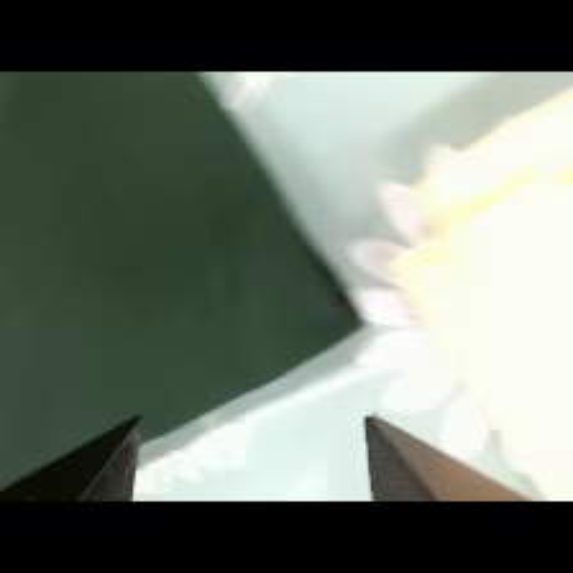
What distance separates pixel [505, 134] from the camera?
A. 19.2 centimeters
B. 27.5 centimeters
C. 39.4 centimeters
A.
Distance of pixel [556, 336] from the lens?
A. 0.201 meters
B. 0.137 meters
A.
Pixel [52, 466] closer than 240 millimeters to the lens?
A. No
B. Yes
B.
